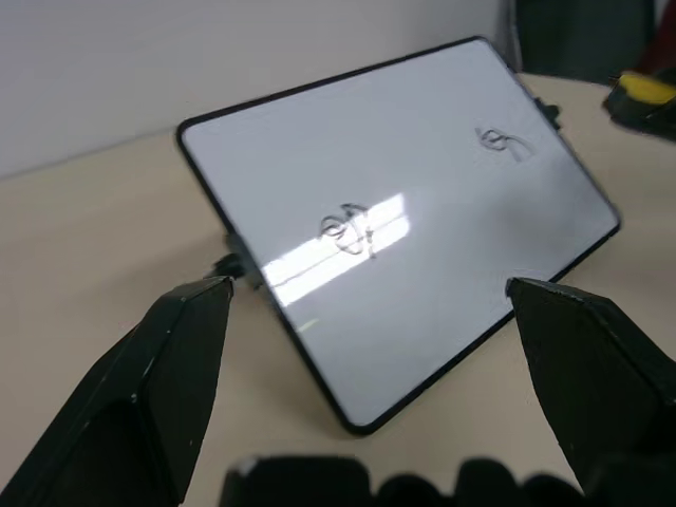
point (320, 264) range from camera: 23.2 cm
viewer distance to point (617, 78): 22.5 cm
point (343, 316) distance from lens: 22.6 cm
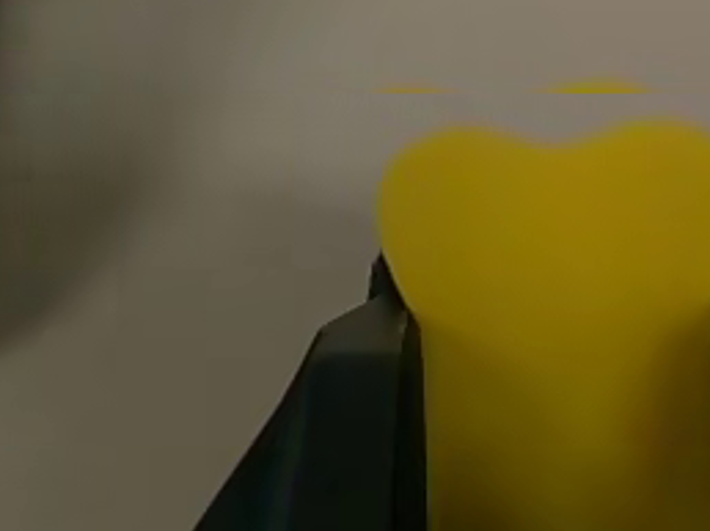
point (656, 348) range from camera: 8.9 cm
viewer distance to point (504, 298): 9.1 cm
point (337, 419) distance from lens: 7.4 cm
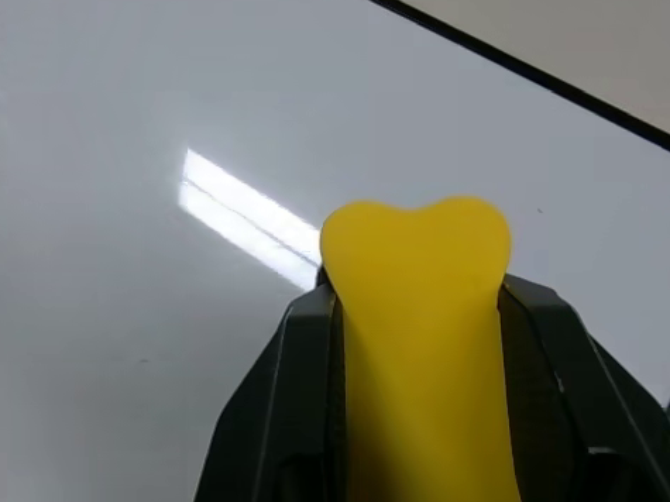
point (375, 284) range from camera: 9.6 cm
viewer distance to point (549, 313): 7.9 cm
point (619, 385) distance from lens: 6.7 cm
